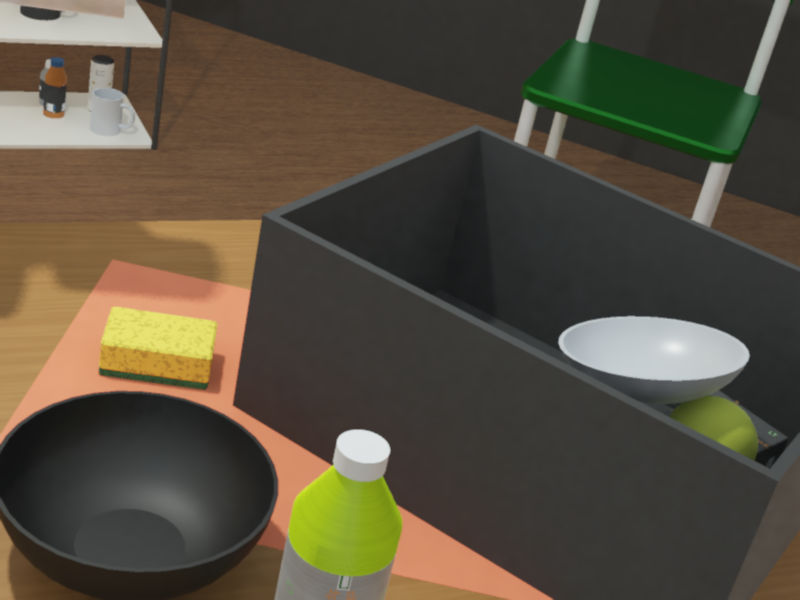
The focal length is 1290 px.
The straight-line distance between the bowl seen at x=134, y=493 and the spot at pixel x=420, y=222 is 37.2 cm.
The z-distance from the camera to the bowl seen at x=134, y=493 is 89.4 cm.
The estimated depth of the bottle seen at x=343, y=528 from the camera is 72.0 cm.
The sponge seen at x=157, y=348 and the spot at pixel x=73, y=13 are 213.8 cm apart.
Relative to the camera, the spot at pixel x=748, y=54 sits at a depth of 330.4 cm.
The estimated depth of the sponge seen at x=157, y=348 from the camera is 100.5 cm.
